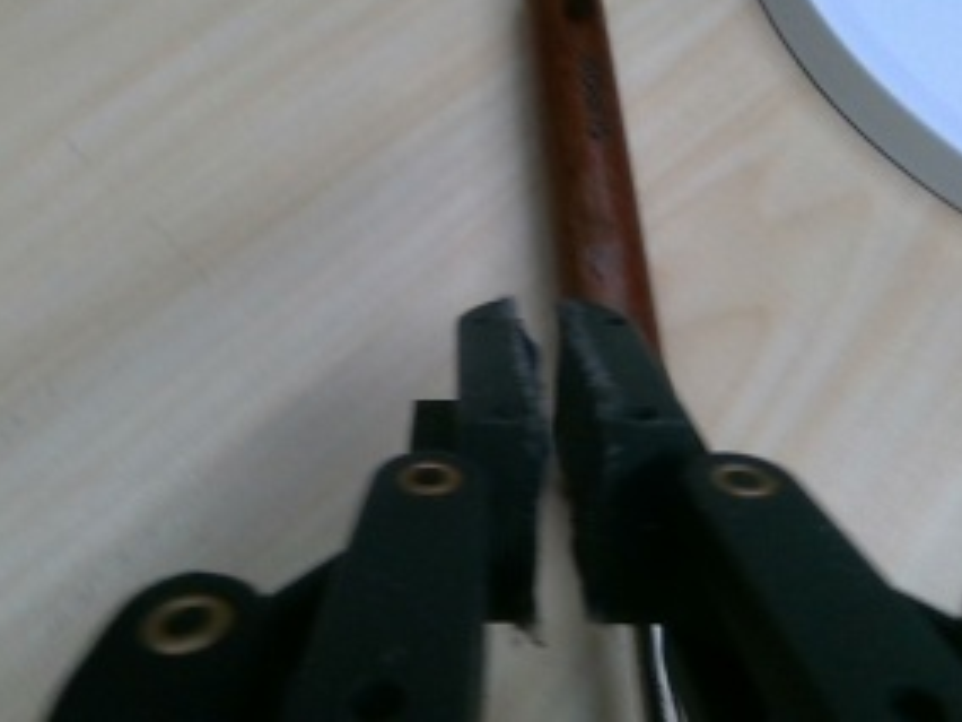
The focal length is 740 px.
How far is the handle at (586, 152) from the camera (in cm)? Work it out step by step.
Actual size ≈ 1.6 cm
Opposite edges: (547, 159), (624, 147)
Size in pixels = sqrt((624 - 547)^2 + (159 - 147)^2) = 78 px
Distance = focal length * actual size / size in pixels = 740 * 1.6 / 78 = 15.2 cm
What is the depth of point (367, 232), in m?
0.151
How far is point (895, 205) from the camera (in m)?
0.165
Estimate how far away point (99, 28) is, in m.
0.164
